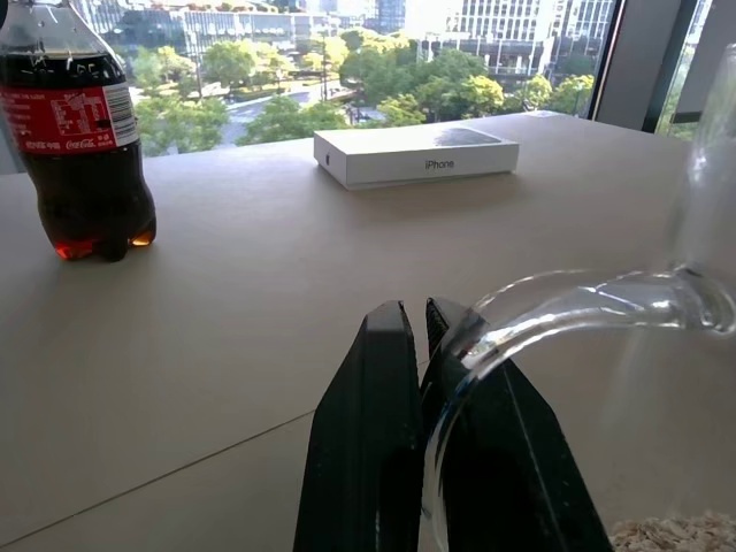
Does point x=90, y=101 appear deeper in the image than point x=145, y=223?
No

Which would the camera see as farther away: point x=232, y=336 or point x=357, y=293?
My answer is point x=357, y=293.

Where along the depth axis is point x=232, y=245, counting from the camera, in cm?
Looks like 30.5 cm.

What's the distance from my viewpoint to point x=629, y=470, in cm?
15.0 cm or so.

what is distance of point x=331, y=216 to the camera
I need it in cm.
I'd estimate 35.2 cm.

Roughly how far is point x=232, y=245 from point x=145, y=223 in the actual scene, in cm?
roughly 5.4 cm

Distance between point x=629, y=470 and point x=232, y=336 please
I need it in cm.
It's about 16.5 cm.

